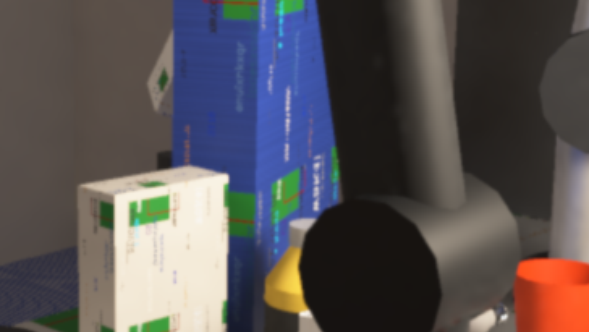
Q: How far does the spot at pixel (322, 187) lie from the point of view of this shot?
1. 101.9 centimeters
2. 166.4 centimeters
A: 1
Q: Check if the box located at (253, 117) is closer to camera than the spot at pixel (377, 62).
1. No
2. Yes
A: 1
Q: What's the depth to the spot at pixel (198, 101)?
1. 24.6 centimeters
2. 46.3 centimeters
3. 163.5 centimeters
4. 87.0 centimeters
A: 4
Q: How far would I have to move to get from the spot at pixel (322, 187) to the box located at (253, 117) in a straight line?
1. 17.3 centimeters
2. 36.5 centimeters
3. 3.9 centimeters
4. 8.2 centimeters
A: 1
